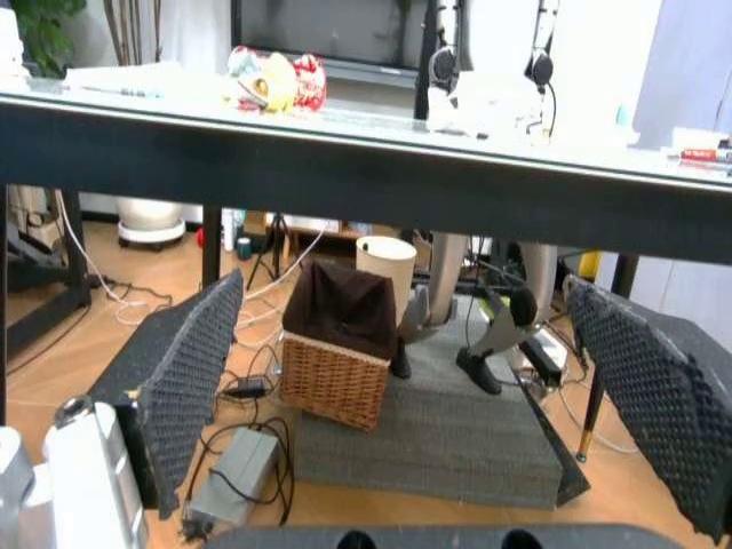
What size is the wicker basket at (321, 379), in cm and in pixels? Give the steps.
Physical span ≈ 28.2 cm
Edges: (284, 369), (382, 397)
Apparent span = √((382 - 284)² + (397 - 369)²) = 102 px
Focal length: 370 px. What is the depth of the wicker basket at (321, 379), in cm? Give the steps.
Distance from the camera = focal length · physical span / apparent span = 370 · 28.2 / 102 = 102.3 cm
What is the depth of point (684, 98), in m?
1.447
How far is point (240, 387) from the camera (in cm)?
132.1
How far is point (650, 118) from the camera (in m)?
1.604
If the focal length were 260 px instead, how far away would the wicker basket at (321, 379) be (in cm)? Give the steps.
Distance from the camera = focal length · physical span / apparent span = 260 · 28.2 / 102 = 71.9 cm
